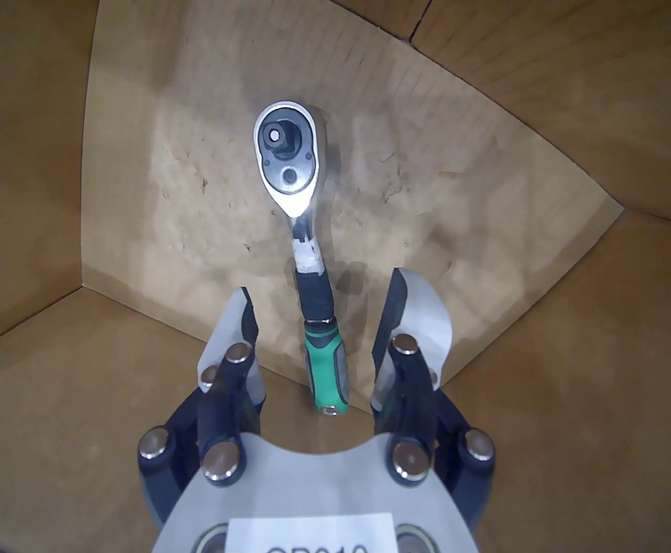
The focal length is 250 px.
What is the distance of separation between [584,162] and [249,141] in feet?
0.578

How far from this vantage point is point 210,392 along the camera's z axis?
0.074 m

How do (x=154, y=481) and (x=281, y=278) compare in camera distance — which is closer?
(x=154, y=481)

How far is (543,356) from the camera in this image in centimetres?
14.1

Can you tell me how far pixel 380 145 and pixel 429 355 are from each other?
103 mm

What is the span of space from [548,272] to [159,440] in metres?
0.203

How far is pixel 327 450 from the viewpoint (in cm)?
17.1

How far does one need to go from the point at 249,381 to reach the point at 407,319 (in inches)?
2.22

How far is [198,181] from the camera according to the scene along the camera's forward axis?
0.484 feet

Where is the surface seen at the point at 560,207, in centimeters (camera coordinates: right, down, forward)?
(12.6, -3.5, 13.3)

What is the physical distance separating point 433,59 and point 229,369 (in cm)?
15.2

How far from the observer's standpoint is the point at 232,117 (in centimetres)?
12.9

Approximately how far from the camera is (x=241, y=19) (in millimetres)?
109

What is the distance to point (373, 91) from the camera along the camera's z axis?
0.119m

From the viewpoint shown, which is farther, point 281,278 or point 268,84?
point 281,278

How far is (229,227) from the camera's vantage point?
0.158m

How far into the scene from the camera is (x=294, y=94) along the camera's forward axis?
0.401ft

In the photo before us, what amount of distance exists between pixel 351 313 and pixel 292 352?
0.192 ft

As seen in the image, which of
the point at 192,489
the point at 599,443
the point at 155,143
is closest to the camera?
the point at 192,489

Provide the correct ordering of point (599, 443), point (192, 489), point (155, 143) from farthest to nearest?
1. point (155, 143)
2. point (599, 443)
3. point (192, 489)

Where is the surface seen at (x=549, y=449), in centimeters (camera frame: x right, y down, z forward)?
(10.4, 8.5, 11.3)

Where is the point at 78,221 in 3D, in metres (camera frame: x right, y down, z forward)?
(-0.178, -0.035, 0.170)
